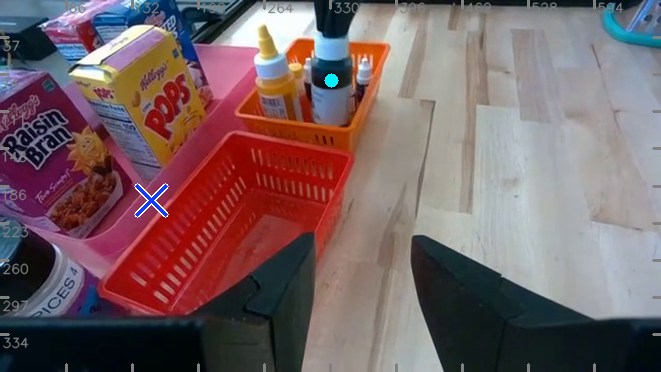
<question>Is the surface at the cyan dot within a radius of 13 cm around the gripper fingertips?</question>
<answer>No</answer>
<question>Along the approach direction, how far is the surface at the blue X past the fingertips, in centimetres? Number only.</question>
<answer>12</answer>
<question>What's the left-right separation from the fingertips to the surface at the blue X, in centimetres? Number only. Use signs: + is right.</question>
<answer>-14</answer>
